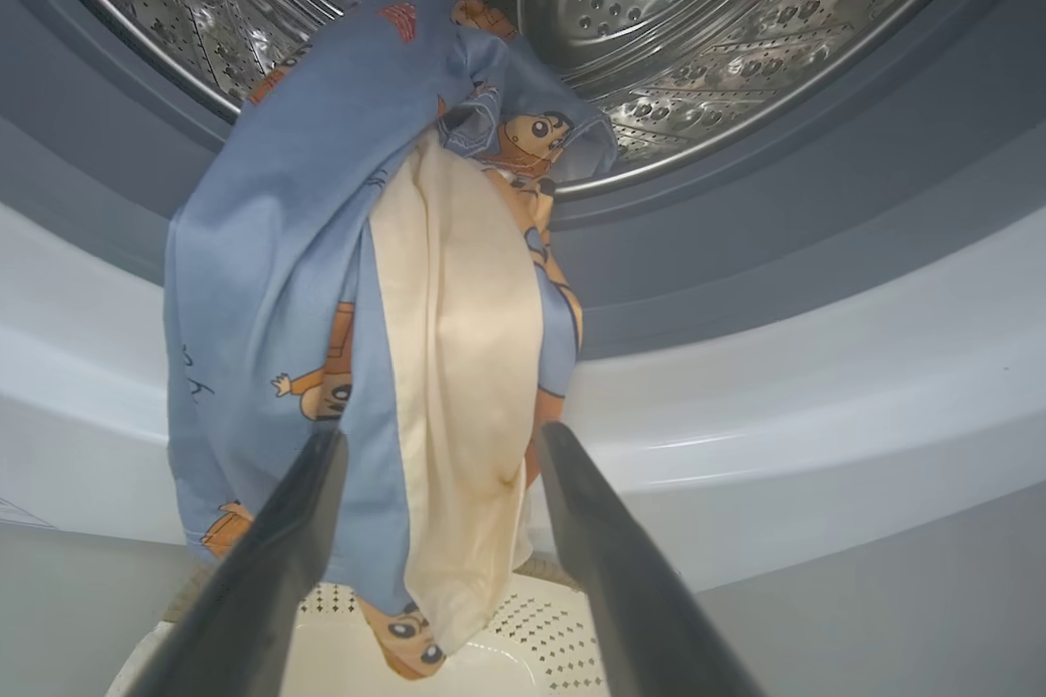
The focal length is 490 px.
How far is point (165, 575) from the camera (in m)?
0.37
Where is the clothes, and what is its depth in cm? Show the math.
Position in the image: (277, 251)
Endpoints: (166, 270), (571, 371)
Size in pixels = √((571 − 166)² + (371 − 270)²) = 417 px
Actual size ≈ 12.5 cm
Depth = focal length × actual size / size in pixels = 490 × 12.5 / 417 = 14.7 cm
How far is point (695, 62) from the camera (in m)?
0.34
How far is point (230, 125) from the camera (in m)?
0.18
